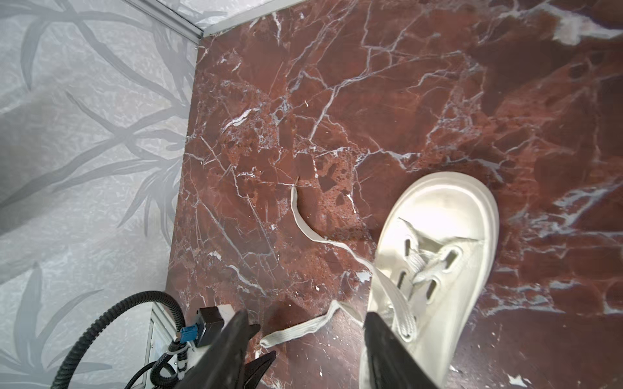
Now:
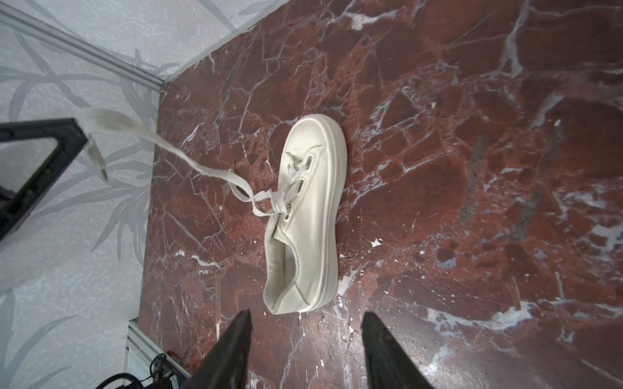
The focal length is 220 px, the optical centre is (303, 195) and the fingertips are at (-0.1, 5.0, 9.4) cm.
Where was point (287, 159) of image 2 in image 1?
[403, 230]
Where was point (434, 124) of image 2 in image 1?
out of view
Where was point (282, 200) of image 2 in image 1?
[410, 318]
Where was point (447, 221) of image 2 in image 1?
out of view
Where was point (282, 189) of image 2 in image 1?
[402, 287]
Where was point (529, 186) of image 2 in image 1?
out of view
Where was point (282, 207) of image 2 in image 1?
[412, 332]
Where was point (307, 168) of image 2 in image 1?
[445, 267]
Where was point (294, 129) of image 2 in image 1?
[427, 193]
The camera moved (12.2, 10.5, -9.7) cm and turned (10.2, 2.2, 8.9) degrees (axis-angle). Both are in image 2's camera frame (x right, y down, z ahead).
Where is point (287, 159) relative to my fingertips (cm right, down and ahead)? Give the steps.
Match in image 1: (403, 230)
Lens distortion: small
Without the rotation = (403, 230) rotated by (-10.2, -2.2, -8.9) degrees = (404, 255)
Parallax in x = 404 - 287 = 117 px
Pixels from centre = 404 - 303 = 101 px
Depth = (focal length * move right - pixels from centre * move ahead) / parallax = (220 * 12.2 - 101 * (-9.7)) / 117 = (2684 - (-979.7)) / 117 = 3663.7 / 117 = 31.3 cm
Right of the camera ~ -2.4 cm
Down from the camera ~ -4.9 cm
From the fingertips = (right, down, depth) - fingertips = (-2.4, -4.9, 31.3) - (-0.1, 5.0, 9.4) = (-2.3, -9.9, 21.9) cm
Would closing now pinch that exact spot? no
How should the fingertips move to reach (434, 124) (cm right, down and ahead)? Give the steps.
Match in image 1: out of view, so can't triangulate
Depth by eye ~ 25.0 cm
Right of the camera ~ 14.9 cm
Down from the camera ~ -7.7 cm
From the fingertips = (right, down, depth) - fingertips = (14.9, -7.7, 25.0) - (-0.1, 5.0, 9.4) = (15.0, -12.7, 15.6) cm
Would closing now pinch that exact spot? no
